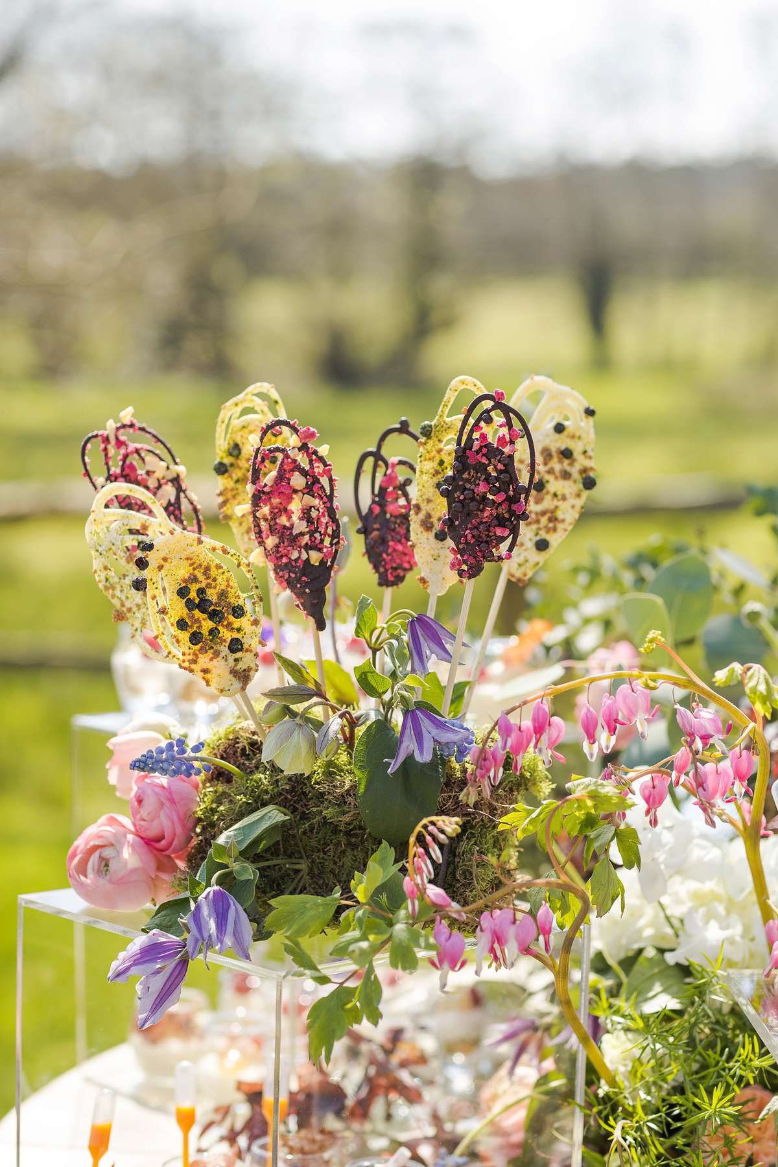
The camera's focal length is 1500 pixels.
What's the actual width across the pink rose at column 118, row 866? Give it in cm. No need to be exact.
5 cm

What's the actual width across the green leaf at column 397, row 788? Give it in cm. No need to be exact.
4 cm

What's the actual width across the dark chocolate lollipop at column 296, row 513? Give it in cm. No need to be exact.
4 cm

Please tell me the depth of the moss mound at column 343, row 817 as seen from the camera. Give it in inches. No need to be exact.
25 in

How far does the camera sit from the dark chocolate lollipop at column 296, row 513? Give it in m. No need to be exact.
0.63 m

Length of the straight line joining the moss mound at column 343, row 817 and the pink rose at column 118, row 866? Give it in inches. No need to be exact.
4 in

